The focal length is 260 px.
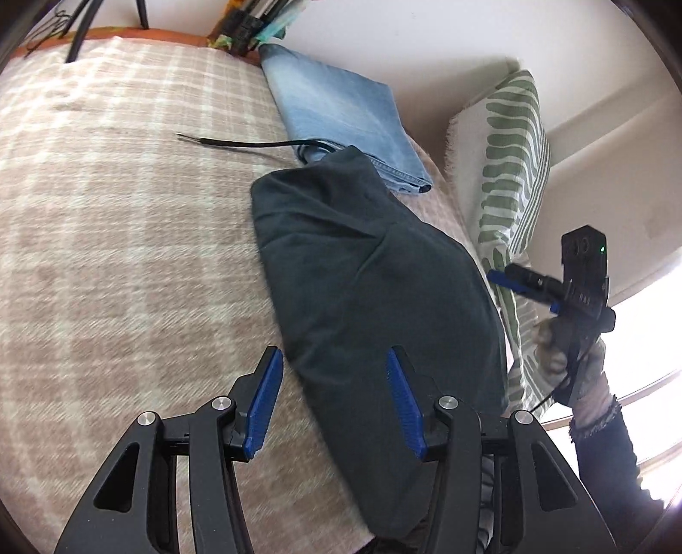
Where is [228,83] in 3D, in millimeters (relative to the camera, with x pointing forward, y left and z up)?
(227, 129, 227)

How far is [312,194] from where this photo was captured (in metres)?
0.189

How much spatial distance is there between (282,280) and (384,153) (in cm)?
24.4

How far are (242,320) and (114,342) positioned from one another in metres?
0.078

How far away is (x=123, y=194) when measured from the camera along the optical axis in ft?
0.397

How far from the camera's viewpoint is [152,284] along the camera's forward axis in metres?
0.120

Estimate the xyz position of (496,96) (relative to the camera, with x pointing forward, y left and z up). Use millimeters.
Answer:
(464, -390, 454)

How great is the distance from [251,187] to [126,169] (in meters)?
0.096

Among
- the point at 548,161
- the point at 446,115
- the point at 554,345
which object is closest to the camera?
the point at 554,345

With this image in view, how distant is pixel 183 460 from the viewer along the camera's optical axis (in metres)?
0.091

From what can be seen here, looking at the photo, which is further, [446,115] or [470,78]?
[446,115]

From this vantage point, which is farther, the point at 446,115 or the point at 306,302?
the point at 446,115

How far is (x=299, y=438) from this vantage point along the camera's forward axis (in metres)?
0.137

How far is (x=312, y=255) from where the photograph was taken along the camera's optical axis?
173 millimetres

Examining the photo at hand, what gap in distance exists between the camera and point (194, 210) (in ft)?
0.503

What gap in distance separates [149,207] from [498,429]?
20.6 centimetres

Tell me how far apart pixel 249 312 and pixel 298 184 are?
97 millimetres

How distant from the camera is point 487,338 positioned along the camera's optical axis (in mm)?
223

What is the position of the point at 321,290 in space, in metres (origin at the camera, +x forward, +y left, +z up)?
(0.166, 0.013, -0.008)

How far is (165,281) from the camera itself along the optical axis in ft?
0.412

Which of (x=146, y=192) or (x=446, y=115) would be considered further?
(x=446, y=115)

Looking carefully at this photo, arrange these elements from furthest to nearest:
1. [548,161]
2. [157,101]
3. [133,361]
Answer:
[548,161], [157,101], [133,361]

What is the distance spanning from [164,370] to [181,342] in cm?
1.8
